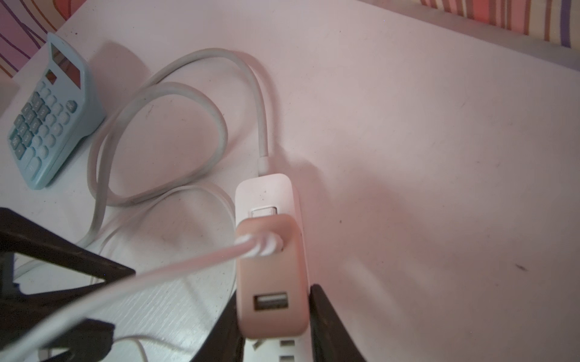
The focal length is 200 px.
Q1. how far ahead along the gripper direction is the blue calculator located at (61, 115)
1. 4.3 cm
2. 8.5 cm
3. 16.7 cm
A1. 3

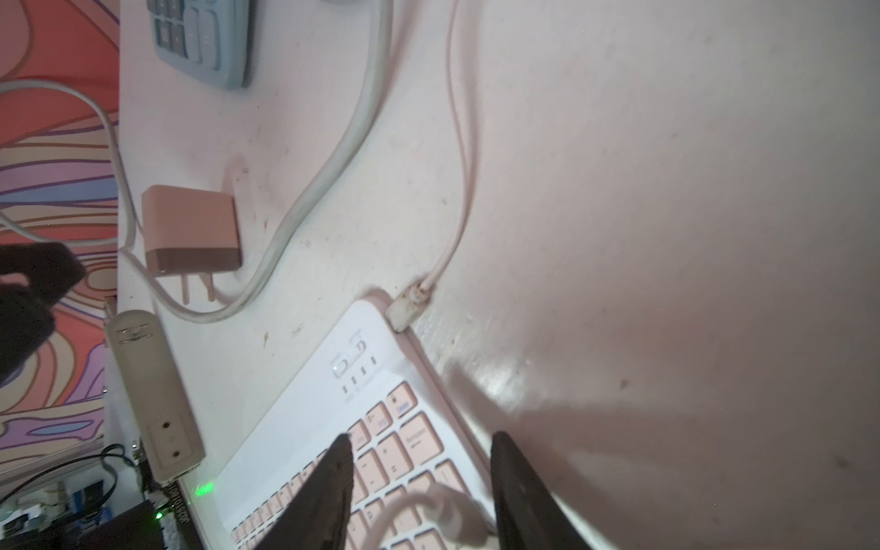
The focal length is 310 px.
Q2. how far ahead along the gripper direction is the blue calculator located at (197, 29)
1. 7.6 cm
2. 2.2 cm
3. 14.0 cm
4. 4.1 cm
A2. 3

